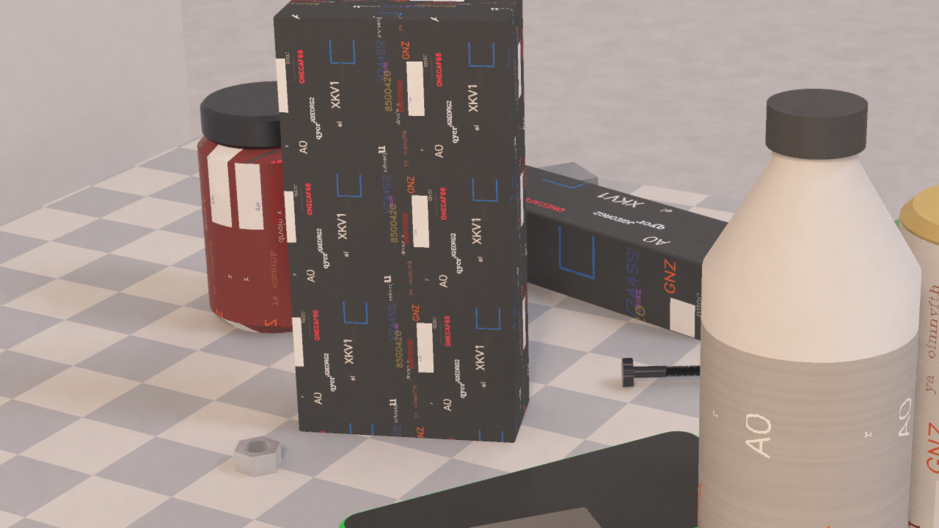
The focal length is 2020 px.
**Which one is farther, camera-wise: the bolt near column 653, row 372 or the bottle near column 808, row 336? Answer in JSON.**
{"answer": "bolt"}

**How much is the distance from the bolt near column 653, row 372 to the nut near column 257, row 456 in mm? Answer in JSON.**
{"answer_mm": 172}

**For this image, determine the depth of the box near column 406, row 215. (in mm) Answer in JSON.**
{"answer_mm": 762}

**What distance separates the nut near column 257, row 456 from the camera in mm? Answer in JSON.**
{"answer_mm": 765}

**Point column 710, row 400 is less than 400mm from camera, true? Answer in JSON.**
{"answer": false}

